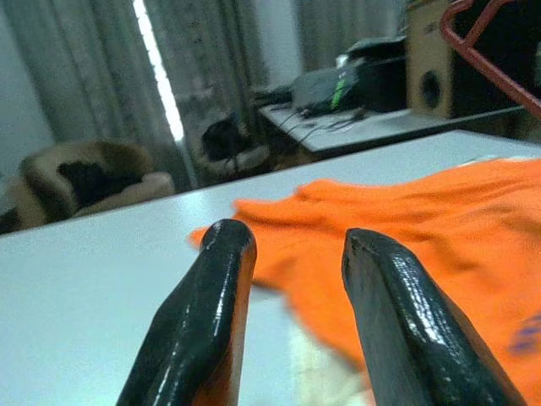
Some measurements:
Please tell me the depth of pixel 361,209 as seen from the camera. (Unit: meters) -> Its depth is about 0.420 m.
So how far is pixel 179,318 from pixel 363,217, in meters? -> Estimated: 0.363 m.
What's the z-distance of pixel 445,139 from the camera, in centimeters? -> Its depth is about 76.2 cm.
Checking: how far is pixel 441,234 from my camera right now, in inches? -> Pixel 441,234 sits about 12.1 in away.
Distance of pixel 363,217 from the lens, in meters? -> It's roughly 0.402 m from the lens.
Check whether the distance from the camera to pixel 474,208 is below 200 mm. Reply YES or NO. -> NO
